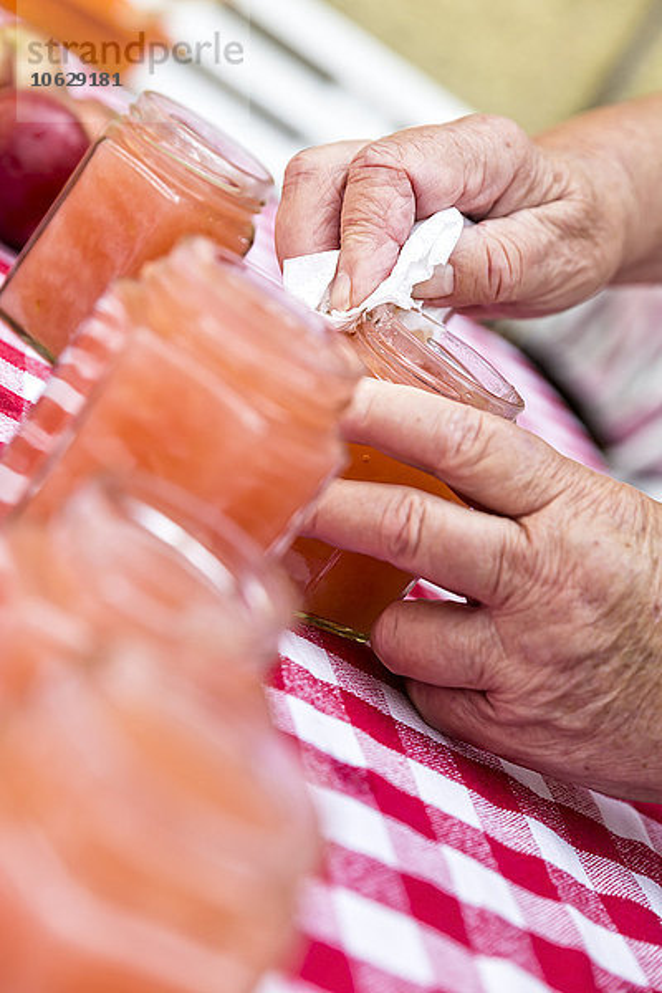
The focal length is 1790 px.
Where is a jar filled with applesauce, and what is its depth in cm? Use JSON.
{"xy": [429, 371], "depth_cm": 58.2}
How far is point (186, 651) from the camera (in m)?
0.38
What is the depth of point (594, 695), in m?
0.59
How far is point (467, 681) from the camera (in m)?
0.59
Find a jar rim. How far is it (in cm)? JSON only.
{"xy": [439, 359], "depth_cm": 58.7}
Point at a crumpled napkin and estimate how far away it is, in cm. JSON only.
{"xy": [396, 285], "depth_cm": 62.3}
